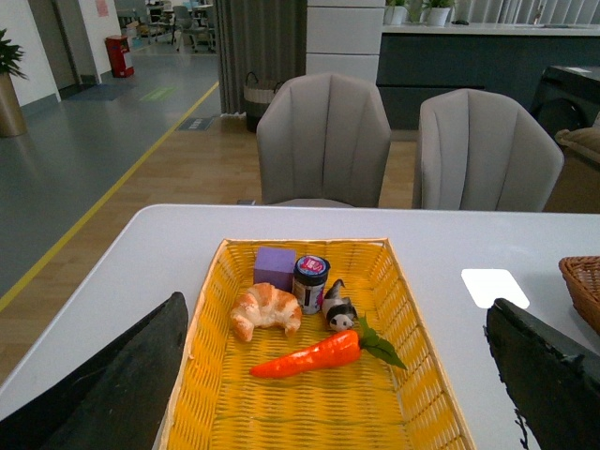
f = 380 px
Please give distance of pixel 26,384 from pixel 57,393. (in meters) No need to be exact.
About 0.52 meters.

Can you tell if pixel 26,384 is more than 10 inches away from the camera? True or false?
true

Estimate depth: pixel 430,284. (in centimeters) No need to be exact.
Close to 63 centimeters.

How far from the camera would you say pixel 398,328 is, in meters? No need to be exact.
Roughly 0.49 meters from the viewpoint.

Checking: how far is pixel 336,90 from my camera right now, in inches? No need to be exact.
Maybe 44 inches.

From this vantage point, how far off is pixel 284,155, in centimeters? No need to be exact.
Around 122 centimeters.

